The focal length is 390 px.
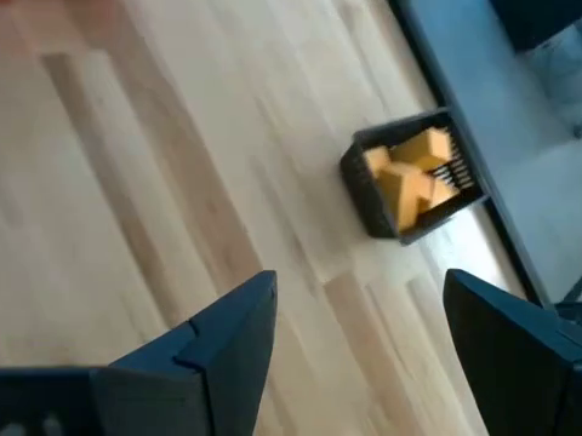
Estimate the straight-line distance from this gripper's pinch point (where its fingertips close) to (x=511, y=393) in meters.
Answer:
0.045

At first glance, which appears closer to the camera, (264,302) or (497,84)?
(264,302)

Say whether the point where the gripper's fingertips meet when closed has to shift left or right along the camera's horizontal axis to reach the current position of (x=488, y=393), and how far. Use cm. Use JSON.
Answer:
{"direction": "right", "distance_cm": 2.0}

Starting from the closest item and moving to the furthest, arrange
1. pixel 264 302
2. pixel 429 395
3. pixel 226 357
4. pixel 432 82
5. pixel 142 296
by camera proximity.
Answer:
pixel 226 357 < pixel 264 302 < pixel 142 296 < pixel 429 395 < pixel 432 82

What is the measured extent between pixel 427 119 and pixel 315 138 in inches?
5.00

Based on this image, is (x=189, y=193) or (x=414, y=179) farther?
(x=414, y=179)

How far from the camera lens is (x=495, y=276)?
0.480m

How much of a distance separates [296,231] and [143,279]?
0.134 m

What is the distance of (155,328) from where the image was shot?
0.291 metres

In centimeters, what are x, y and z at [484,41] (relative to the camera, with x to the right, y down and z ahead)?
(123.1, -112.6, 238.7)

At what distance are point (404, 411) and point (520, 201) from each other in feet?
7.051

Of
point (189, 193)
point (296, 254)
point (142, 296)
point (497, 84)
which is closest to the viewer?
point (142, 296)

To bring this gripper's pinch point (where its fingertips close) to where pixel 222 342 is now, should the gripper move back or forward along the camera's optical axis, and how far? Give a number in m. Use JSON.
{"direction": "back", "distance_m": 0.038}

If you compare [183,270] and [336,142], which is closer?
[183,270]

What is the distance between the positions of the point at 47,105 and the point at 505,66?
9.202 ft

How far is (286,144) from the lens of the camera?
38.3cm

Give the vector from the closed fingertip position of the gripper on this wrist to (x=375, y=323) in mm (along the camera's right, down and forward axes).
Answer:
(61, 85, 270)

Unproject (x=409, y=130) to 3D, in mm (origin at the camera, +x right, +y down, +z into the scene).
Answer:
(127, -94, 412)

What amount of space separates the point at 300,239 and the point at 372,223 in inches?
3.04

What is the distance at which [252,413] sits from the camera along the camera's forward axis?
87 mm

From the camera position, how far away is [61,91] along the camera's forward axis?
0.994ft

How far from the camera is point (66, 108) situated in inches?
11.86

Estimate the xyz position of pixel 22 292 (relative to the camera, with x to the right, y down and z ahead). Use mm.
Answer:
(-167, 47, 262)

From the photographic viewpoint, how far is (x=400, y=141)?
1.398ft

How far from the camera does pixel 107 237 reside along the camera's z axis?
0.292 meters

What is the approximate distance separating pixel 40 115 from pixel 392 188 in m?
0.288

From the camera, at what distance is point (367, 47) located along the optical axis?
474 millimetres
